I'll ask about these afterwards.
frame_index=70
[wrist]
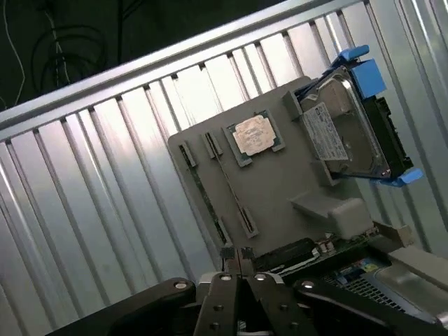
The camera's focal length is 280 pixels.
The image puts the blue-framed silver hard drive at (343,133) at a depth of 0.257m.
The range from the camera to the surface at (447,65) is 0.376m.
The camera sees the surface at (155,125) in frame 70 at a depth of 0.367m.
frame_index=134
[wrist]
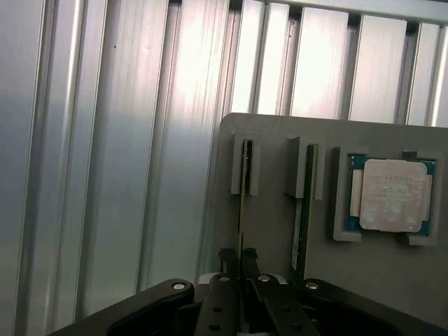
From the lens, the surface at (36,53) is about 0.180m away.
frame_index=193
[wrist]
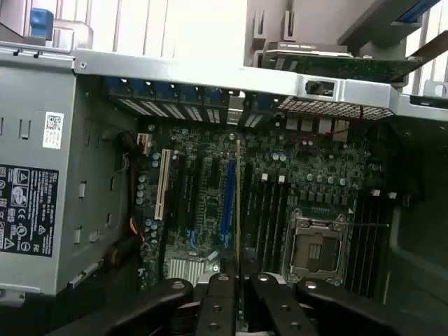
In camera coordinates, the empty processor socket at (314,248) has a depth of 0.348m.
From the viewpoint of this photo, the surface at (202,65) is 0.194m away.
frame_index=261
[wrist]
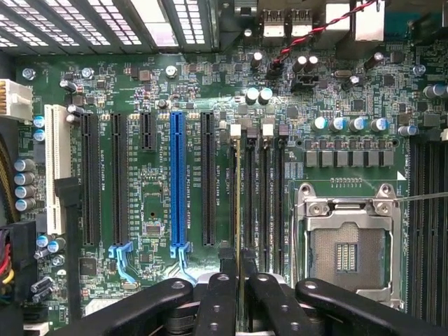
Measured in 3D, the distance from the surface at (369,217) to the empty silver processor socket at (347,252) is 0.029m.
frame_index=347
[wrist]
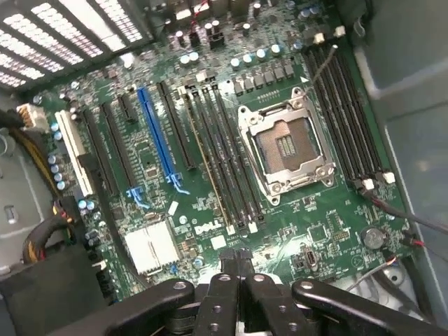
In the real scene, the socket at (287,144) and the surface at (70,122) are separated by 0.216m, point to point.
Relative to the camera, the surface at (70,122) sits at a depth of 0.273m.
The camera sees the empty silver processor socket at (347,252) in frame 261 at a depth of 0.192m.
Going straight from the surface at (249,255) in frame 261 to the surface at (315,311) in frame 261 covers 0.052m.
